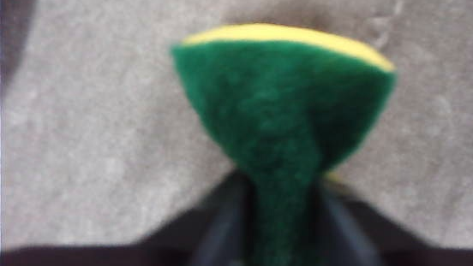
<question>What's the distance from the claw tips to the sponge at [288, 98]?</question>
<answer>0.030 m</answer>
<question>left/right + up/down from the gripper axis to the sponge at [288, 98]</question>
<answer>right: 0.001 m and up: 0.028 m</answer>
